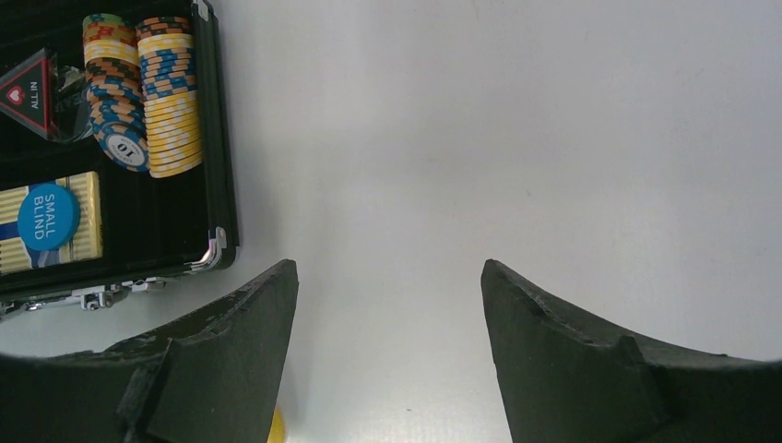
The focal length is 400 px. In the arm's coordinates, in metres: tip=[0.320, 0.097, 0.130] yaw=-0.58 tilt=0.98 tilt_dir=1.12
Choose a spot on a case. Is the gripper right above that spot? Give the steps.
Case: pixel (216, 166)
Spot straight below the gripper: (425, 259)
Error right in the image ≈ -0.142 m
Error up in the image ≈ 0.065 m
Image right, in the arm's axes = (cos(yaw), sin(yaw)) = (cos(-0.58), sin(-0.58)) = (0.836, -0.548)
Image up, in the arm's axes = (-sin(yaw), cos(yaw)) = (0.548, 0.836)
Move = error right · image right + error up · image up = -0.142 · (0.836, -0.548) + 0.065 · (0.548, 0.836) = (-0.083, 0.132) m
New position = tip + move = (0.320, 0.097) + (-0.083, 0.132) = (0.237, 0.229) m
Length of the move = √((-0.083)² + 0.132²) = 0.156 m
Lined up (within 0.02 m)? 0.156 ≥ 0.02, so no
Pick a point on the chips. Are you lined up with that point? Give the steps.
Chips: pixel (165, 101)
Spot straight below the gripper: (425, 259)
Error right in the image ≈ -0.174 m
Error up in the image ≈ 0.108 m
Image right, in the arm's axes = (cos(yaw), sin(yaw)) = (cos(-0.58), sin(-0.58)) = (0.836, -0.548)
Image up, in the arm's axes = (-sin(yaw), cos(yaw)) = (0.548, 0.836)
Move = error right · image right + error up · image up = -0.174 · (0.836, -0.548) + 0.108 · (0.548, 0.836) = (-0.086, 0.186) m
New position = tip + move = (0.320, 0.097) + (-0.086, 0.186) = (0.234, 0.283) m
Length of the move = √((-0.086)² + 0.186²) = 0.205 m
Lined up (within 0.02 m)? 0.205 ≥ 0.02, so no
